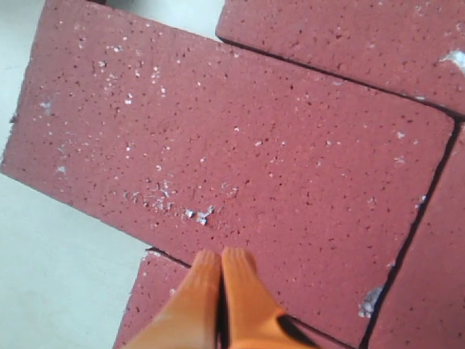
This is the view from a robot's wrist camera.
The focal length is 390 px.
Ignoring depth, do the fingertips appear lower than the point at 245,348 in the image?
No.
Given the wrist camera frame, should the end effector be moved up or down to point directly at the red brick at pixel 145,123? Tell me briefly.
Camera frame says up.
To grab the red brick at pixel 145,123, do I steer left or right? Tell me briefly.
Pretty sure it's left.
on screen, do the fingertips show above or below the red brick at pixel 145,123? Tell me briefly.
The fingertips appear below the red brick at pixel 145,123 in the camera image.
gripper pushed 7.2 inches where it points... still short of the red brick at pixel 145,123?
no
